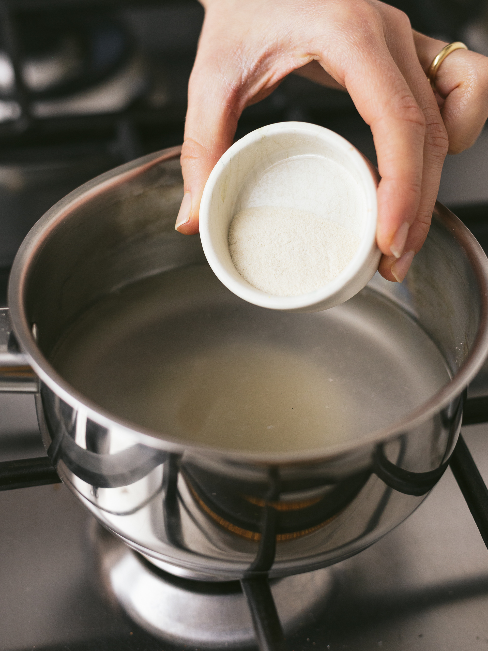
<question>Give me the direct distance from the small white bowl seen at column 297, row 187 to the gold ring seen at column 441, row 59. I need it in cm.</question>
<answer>7.3 cm</answer>
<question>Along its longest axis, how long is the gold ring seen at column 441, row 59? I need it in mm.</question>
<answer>18 mm</answer>
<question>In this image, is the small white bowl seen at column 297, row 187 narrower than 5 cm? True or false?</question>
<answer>false</answer>
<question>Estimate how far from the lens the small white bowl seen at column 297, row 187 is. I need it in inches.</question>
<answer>13.0 in</answer>
